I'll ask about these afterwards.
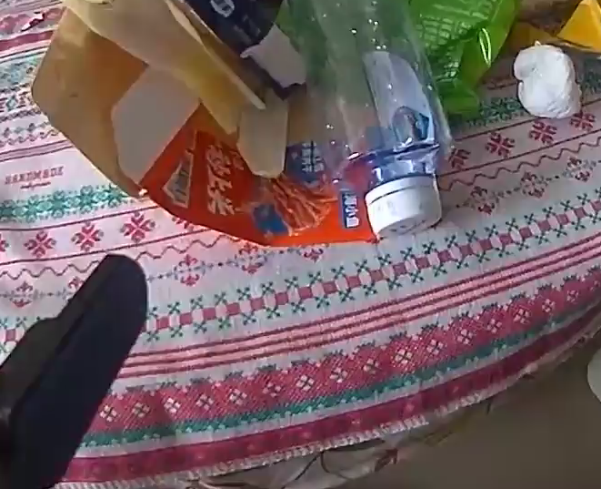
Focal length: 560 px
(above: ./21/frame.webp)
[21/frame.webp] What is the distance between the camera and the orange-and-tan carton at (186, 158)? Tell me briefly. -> 253 millimetres from the camera.
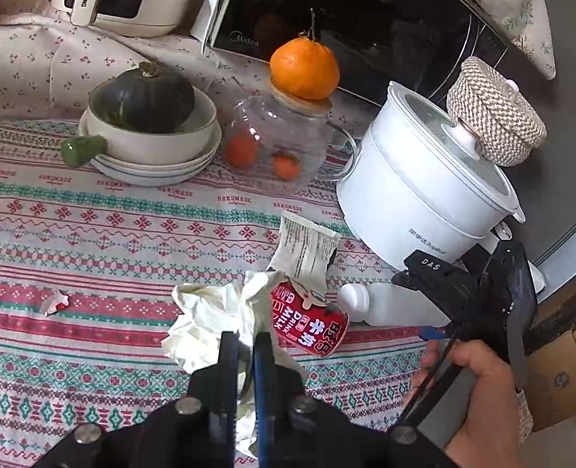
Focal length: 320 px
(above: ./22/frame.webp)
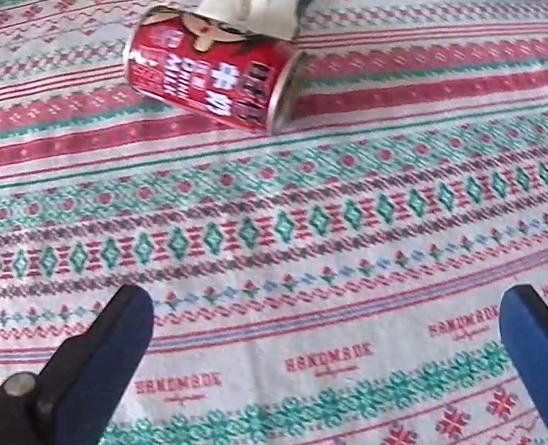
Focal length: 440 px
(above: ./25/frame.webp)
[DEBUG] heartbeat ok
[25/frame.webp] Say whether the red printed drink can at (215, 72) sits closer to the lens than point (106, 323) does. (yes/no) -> No
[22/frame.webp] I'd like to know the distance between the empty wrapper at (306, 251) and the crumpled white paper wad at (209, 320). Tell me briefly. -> Around 231 millimetres.
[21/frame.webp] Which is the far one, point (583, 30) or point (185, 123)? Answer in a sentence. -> Point (583, 30) is farther.
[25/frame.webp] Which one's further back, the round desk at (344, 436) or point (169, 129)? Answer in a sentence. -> Point (169, 129), it's more distant.
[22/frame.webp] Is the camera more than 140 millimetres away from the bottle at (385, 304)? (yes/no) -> Yes
